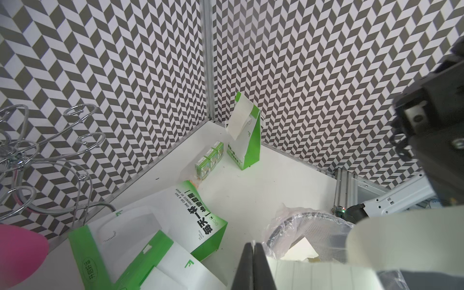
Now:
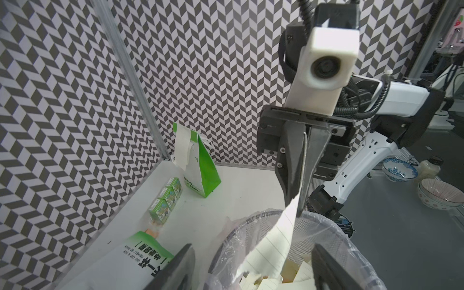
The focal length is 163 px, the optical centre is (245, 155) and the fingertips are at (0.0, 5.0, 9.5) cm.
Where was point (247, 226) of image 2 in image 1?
[302, 218]
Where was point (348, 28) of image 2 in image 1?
out of view
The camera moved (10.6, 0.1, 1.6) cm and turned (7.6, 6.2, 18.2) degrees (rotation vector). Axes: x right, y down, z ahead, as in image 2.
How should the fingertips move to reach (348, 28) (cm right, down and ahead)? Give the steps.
Match in image 1: out of view, so can't triangulate
Estimated depth ≈ 10.8 cm
Right of the camera ≈ 6.7 cm
Down from the camera ≈ -8.0 cm
From the fingertips = (right, down, depth) - fingertips = (6.7, -8.0, 10.8) - (0.0, 5.0, 9.5) = (6.7, -13.0, 1.3) cm
If I closed now, would that point be between the fingertips? no
